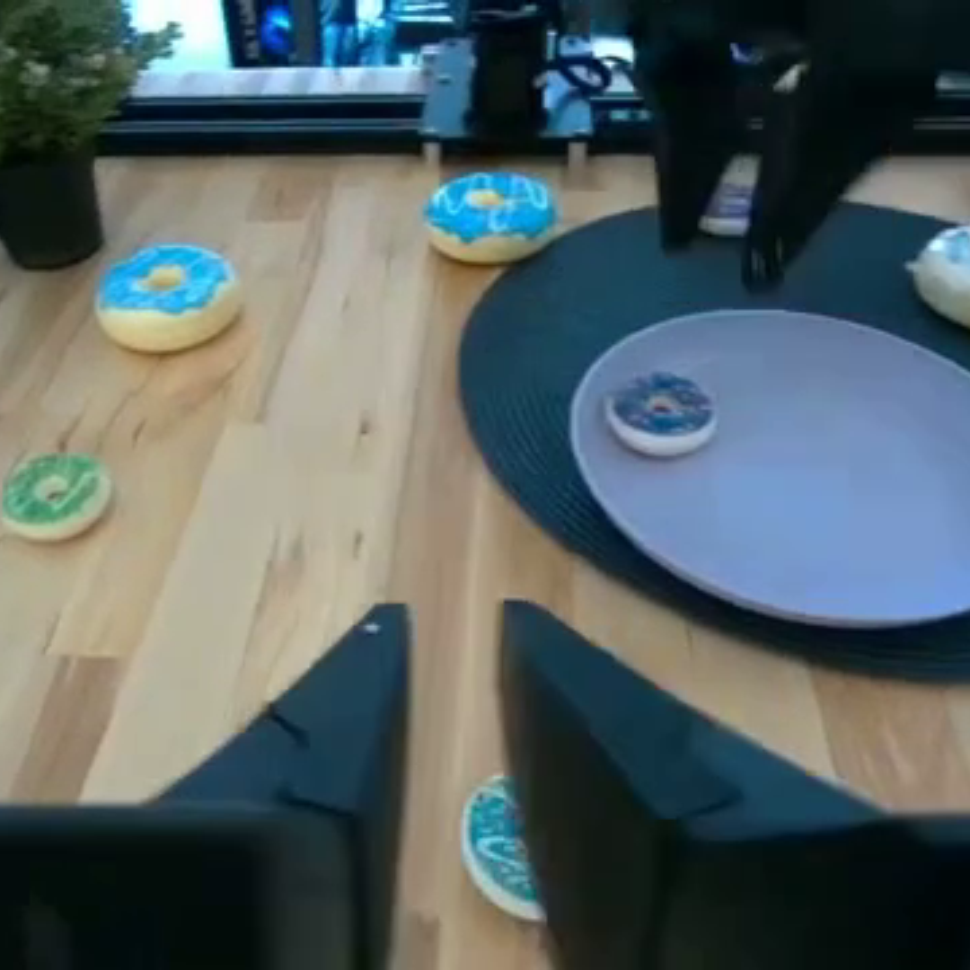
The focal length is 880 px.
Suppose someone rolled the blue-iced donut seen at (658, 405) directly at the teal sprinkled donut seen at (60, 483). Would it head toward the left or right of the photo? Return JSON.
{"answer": "left"}

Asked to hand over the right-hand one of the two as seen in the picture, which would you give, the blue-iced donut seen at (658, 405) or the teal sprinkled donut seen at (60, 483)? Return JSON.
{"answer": "the blue-iced donut"}

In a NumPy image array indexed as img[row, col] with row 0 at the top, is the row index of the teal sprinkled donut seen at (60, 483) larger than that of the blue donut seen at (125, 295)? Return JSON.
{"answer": "yes"}

